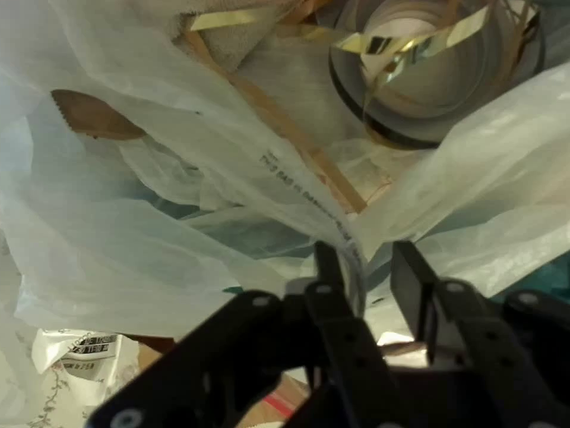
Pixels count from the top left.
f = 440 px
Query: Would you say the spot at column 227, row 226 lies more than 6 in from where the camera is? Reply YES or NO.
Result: YES.
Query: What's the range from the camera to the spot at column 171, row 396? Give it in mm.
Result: It's about 86 mm away.
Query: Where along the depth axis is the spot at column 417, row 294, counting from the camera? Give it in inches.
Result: About 5.6 in from the camera.
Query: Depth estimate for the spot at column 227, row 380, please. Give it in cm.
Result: Maybe 10.3 cm.
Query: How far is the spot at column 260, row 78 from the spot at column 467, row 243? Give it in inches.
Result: Estimated: 5.5 in.
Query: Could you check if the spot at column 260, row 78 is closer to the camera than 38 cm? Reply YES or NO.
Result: YES.
